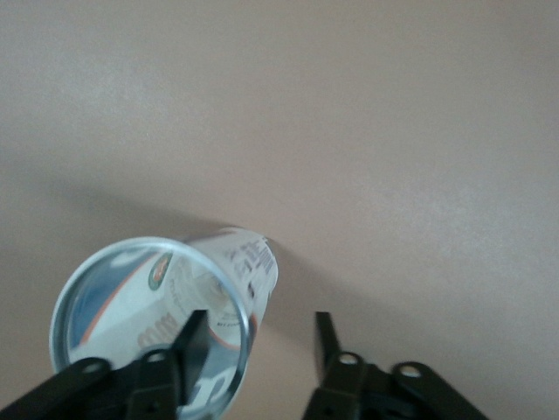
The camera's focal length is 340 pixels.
The move that takes the tool tip to the can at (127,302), in its own frame, is 6.5 centimeters left, 1.9 centimeters up and 0.2 centimeters forward.
